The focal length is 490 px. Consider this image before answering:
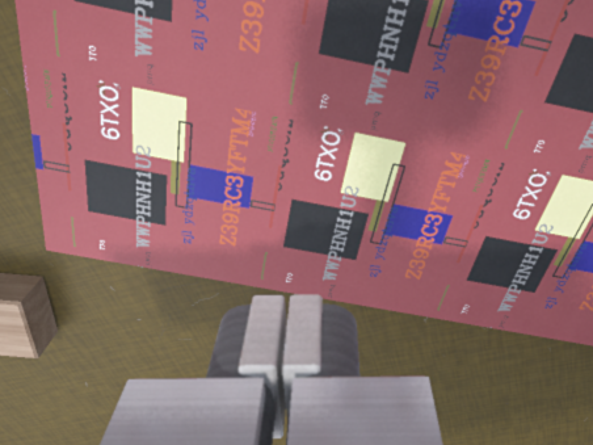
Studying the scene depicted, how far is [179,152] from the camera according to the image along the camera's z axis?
0.487 feet

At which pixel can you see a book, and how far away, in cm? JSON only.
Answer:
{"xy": [398, 100], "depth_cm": 13.3}

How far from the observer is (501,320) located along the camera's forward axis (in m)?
0.17

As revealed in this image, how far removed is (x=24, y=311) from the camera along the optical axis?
198mm

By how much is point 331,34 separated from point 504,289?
0.337ft

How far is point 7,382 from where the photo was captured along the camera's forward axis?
247 mm

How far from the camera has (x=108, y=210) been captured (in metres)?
0.16

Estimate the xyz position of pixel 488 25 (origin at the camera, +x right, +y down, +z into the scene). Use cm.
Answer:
(5.0, -5.1, 12.1)

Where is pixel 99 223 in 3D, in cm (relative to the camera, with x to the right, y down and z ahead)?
(-6.4, 0.0, 16.5)

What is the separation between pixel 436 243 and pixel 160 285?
115mm

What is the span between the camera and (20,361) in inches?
9.38

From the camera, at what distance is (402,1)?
120 millimetres

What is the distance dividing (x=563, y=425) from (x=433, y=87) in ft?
0.64

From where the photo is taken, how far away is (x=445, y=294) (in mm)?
167

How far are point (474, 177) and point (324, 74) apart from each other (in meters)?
0.05
